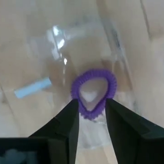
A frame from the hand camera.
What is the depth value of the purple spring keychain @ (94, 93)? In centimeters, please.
17.1 centimeters
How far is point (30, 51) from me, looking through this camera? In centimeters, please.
16.4 centimeters
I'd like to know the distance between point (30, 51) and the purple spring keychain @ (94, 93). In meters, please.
0.086 meters
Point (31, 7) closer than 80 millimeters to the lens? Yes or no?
No
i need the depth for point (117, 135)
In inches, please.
3.3 inches
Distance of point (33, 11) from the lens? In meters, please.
0.155 meters
